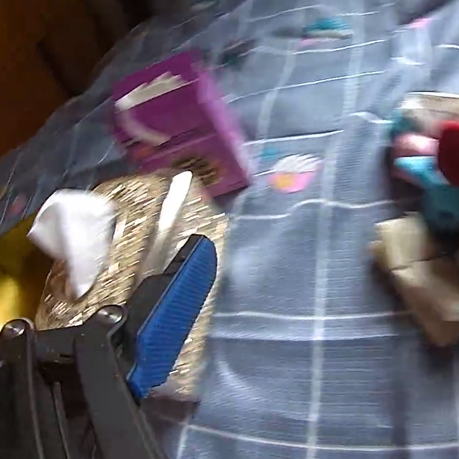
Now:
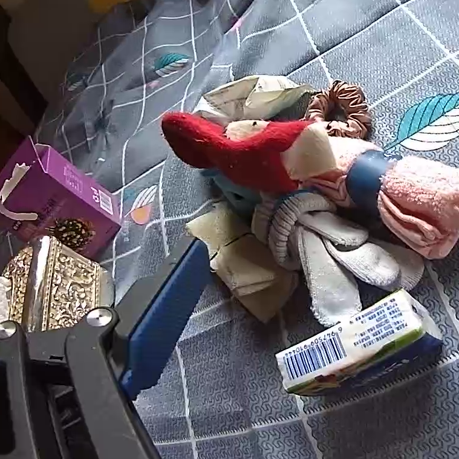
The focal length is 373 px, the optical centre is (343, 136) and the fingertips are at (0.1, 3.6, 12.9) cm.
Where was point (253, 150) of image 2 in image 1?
out of view
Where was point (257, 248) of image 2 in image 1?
[455, 275]
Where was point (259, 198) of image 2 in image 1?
out of view
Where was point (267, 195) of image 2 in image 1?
out of view
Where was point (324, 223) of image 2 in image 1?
out of view
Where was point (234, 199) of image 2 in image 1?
[439, 216]
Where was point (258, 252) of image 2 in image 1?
[457, 279]
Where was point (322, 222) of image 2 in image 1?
out of view
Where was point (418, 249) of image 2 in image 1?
out of view
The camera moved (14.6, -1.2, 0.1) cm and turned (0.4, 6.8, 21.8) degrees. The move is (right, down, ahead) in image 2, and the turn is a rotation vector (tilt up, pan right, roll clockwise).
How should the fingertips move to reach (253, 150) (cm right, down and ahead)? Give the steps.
Same point in image 1: out of view, so can't triangulate
Estimated depth ≈ 21.3 cm
Right of the camera ≈ -5.3 cm
Down from the camera ≈ 0.8 cm
From the fingertips = (right, down, depth) − fingertips = (-5.3, 0.8, 21.3) − (0.1, 3.6, 12.9) = (-5.4, -2.8, 8.4) cm
If I closed now, would that point be between the fingertips? no
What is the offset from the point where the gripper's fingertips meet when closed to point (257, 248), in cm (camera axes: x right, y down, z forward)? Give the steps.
Same point in image 1: (455, 275)
Lens distortion: too large to triangulate
Estimated depth ≈ 25.2 cm
Right of the camera ≈ -6.1 cm
Down from the camera ≈ 8.0 cm
From the fingertips = (right, down, depth) − fingertips = (-6.1, 8.0, 25.2) − (0.1, 3.6, 12.9) = (-6.2, 4.4, 12.3) cm
If I closed now, would that point be between the fingertips? no
